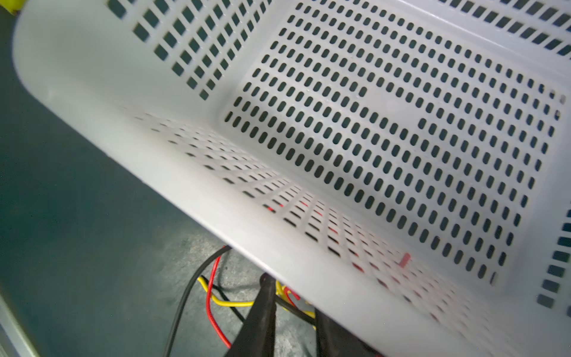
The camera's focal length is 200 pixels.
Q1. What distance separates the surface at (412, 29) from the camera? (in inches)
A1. 7.4

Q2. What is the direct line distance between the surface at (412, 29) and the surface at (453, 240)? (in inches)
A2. 7.0

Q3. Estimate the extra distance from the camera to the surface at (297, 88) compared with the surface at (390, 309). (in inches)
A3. 4.8

